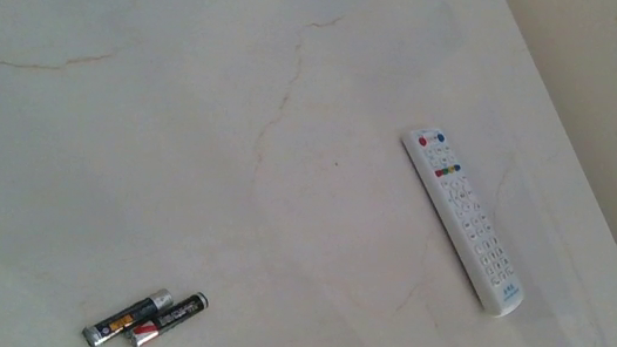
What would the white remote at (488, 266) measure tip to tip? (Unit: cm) 17.8 centimetres.
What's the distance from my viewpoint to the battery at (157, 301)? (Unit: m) 0.234 metres.
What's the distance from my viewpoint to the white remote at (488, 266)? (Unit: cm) 40.3 centimetres.
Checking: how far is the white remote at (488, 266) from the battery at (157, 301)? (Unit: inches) 10.9 inches.
